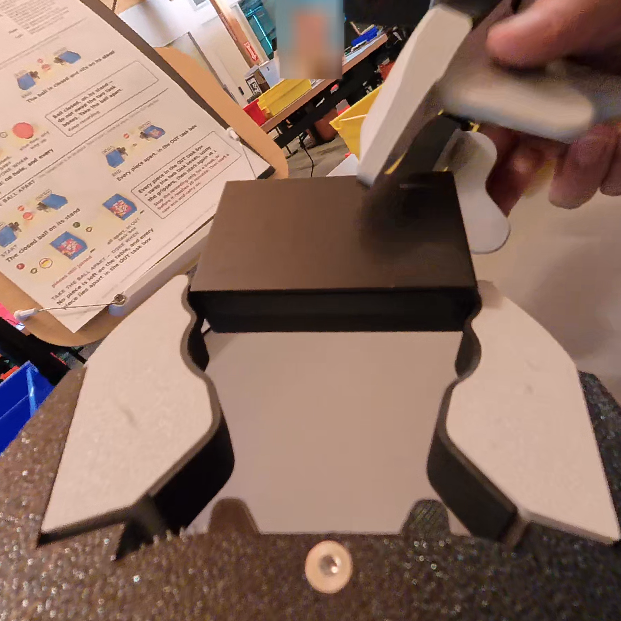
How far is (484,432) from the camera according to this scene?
0.070 meters

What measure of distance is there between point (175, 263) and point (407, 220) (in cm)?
34.1

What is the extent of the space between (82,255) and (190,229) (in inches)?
4.24

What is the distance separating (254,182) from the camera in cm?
13.9

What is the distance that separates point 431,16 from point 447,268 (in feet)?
0.248

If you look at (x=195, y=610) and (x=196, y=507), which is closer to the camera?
(x=195, y=610)

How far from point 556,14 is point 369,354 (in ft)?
0.701

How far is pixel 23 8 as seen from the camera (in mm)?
462

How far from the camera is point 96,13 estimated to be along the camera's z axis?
47.6 cm

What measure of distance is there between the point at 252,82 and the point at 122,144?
3.559 metres

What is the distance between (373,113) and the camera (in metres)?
0.119

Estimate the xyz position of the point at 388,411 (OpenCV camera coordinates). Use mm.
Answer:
(50, 63, 234)

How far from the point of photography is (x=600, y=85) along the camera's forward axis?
140 millimetres

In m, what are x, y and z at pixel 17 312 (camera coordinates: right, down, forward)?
(-0.276, 0.002, 0.379)

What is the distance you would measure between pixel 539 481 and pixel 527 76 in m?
0.122

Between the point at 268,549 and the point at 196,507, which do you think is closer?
the point at 268,549

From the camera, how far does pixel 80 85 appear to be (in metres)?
0.444

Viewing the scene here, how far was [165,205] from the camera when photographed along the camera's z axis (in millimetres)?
431

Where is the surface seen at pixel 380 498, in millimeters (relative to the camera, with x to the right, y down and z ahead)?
(37, 98, 196)

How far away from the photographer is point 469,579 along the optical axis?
0.047 meters
